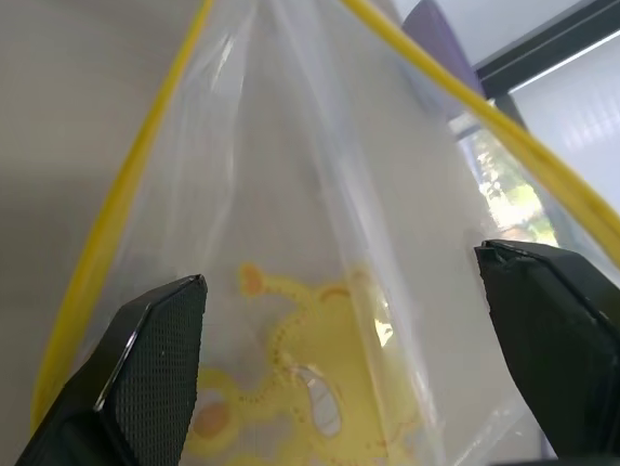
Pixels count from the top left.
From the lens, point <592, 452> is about 0.06 m away.
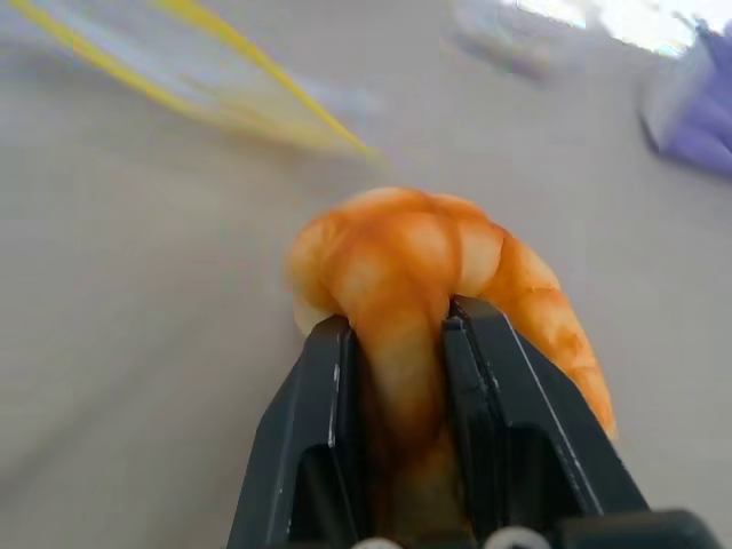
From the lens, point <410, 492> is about 0.07 m away.
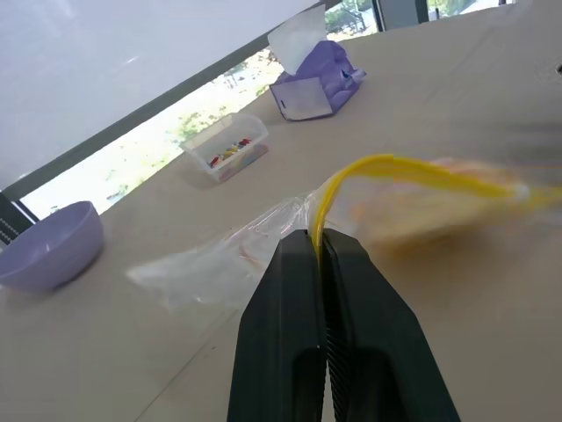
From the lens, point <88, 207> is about 0.43 m away.
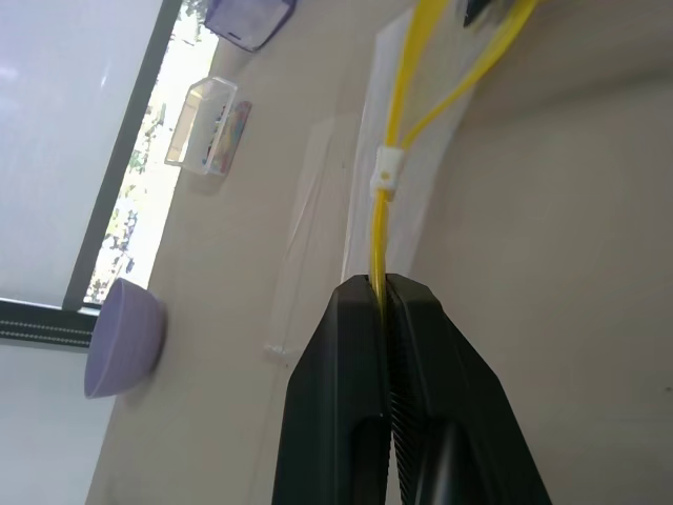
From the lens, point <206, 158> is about 0.43 m away.
